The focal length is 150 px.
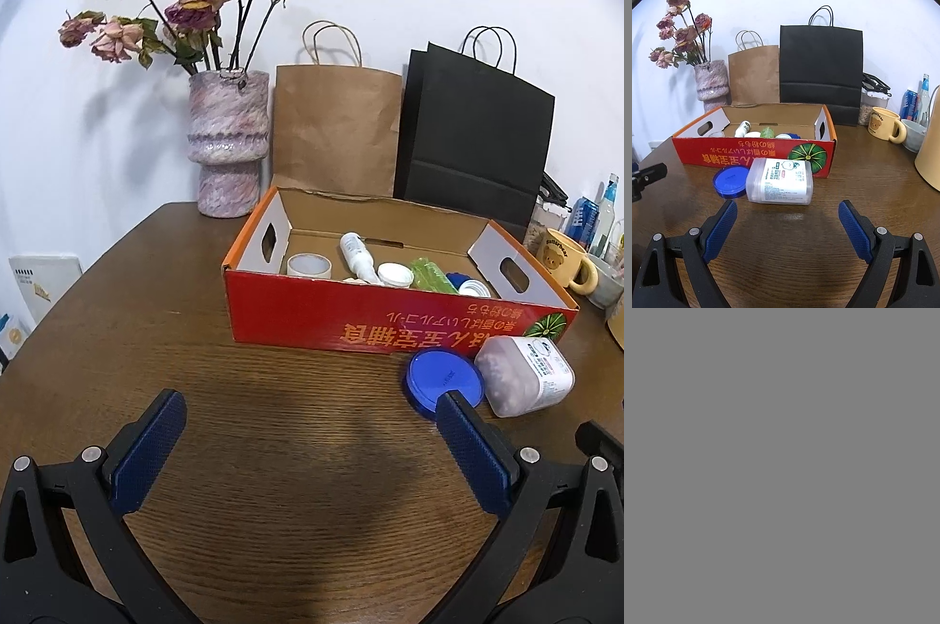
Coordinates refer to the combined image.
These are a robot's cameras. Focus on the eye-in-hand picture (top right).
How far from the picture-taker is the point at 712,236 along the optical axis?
0.07m

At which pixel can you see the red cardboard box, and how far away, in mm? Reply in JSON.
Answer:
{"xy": [752, 154], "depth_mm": 228}

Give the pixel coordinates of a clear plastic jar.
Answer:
(780, 181)

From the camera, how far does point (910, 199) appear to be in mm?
173

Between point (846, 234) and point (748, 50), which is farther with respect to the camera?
point (748, 50)

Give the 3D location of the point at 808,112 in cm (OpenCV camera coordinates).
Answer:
(6.2, -11.8, 39.8)

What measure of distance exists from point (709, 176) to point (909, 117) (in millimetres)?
696

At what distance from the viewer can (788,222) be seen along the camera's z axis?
168mm

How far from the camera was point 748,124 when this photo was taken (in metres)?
0.39

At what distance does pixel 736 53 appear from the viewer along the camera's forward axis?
424 millimetres

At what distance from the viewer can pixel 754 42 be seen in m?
0.43

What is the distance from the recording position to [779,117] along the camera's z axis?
0.42 meters

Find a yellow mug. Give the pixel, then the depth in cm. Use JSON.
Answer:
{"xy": [883, 126], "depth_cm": 33.7}

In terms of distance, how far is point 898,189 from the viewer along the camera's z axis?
7.78 inches

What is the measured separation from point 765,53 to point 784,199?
46.4 centimetres

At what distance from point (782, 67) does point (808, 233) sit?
424 mm

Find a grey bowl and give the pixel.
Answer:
(915, 134)

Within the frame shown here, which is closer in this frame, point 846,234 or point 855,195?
point 846,234

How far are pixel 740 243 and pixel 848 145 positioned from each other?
30.2cm

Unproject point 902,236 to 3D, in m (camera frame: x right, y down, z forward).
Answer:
(0.159, 0.109, 0.125)
